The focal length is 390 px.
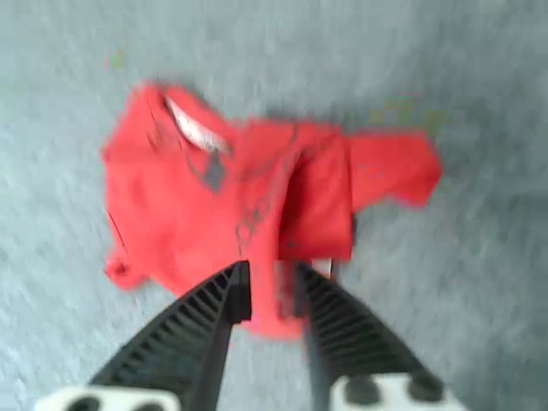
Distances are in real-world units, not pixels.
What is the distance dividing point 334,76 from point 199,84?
106mm

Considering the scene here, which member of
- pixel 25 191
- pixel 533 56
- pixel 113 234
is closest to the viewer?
pixel 533 56

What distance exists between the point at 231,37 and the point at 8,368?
34.8 cm

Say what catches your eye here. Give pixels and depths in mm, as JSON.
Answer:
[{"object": "red shirt", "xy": [223, 180], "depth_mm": 244}]

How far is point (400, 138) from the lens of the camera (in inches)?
9.50

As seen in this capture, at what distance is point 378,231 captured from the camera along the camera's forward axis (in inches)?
10.69

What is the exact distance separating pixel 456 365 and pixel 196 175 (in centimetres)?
22.0

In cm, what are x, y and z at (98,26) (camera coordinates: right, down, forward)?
(-14.8, -15.3, 33.2)

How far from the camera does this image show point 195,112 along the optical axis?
11.66 inches

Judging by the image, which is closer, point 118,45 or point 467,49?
point 467,49

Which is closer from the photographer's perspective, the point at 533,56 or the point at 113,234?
the point at 533,56

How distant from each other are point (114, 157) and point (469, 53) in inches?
10.53

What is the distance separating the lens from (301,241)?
24.7cm

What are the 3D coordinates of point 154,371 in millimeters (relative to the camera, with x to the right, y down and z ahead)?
(-25, 36, 84)

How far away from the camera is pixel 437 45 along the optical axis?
267 millimetres

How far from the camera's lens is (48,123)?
0.339 metres

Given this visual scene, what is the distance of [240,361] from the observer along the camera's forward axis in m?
0.294

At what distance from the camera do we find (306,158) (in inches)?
9.49
